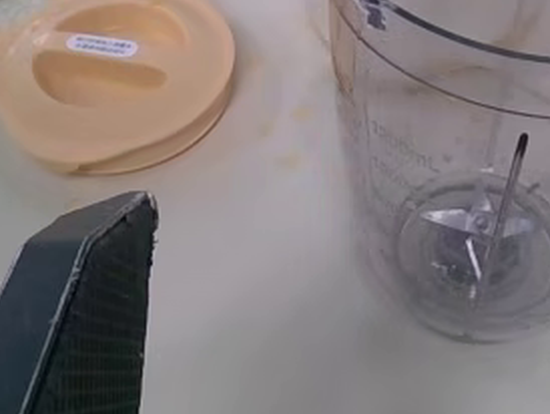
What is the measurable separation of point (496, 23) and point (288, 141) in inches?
5.04

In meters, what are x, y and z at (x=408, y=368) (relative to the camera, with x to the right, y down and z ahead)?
(0.055, 0.066, 0.326)

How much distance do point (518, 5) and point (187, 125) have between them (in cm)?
16.8

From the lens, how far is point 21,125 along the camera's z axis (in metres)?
0.391

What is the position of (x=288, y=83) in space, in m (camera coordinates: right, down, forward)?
(0.008, -0.068, 0.430)

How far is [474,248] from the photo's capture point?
0.272 meters

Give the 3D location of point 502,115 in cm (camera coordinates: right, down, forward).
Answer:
(5.7, -2.3, 19.7)

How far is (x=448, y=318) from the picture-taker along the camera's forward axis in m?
0.322

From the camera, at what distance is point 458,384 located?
32.1cm

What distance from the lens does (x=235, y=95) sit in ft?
1.401

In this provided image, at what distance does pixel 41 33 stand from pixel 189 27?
8.0 centimetres

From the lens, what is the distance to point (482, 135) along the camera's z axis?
210 mm

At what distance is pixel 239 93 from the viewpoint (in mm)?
427

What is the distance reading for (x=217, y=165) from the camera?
1.307ft

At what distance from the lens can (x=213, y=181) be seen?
39.2 cm
